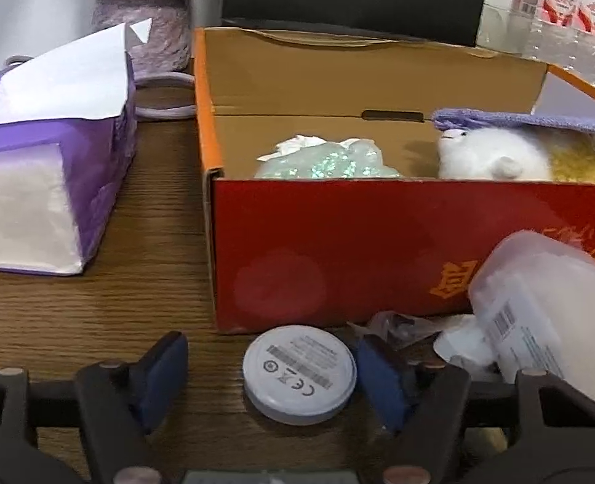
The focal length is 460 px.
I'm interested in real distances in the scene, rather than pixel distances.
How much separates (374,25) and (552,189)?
30.9 cm

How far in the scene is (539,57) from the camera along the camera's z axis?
488 mm

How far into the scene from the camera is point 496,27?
500 millimetres

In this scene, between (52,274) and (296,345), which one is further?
(52,274)

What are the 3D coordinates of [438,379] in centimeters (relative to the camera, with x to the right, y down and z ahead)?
(3.1, 3.0, 9.6)

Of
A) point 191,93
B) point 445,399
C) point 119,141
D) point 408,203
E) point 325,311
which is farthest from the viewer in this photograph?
point 191,93

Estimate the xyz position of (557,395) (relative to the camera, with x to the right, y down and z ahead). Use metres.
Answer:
(0.056, 0.033, 0.084)

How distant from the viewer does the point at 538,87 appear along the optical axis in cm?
38.7

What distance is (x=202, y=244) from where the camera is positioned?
0.223 meters

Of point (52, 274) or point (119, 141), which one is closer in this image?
point (52, 274)

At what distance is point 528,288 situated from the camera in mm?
148

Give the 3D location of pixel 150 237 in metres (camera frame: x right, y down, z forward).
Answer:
(-0.074, -0.002, 0.224)

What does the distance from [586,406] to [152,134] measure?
1.024 feet

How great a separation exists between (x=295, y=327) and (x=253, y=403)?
0.106 ft

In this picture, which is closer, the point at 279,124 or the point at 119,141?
the point at 119,141

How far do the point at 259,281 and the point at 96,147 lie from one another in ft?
0.316

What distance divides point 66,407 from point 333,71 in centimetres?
32.1

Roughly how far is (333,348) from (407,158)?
19.8cm

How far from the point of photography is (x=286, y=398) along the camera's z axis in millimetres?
147

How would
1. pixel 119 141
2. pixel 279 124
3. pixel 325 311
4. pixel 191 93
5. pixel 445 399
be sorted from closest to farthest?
pixel 445 399 < pixel 325 311 < pixel 119 141 < pixel 279 124 < pixel 191 93

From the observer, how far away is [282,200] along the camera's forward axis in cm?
14.2

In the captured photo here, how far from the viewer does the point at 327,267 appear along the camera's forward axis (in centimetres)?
16.3

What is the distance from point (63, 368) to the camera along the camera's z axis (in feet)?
0.509
